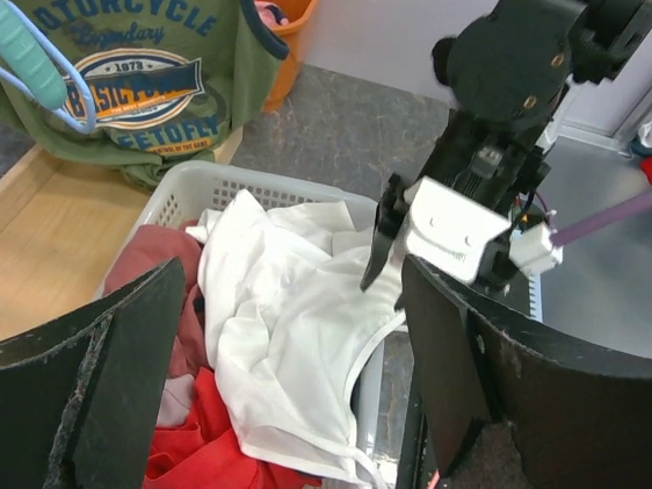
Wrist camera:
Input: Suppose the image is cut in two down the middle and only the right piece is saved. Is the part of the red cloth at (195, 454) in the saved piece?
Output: No
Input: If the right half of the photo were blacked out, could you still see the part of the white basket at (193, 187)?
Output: Yes
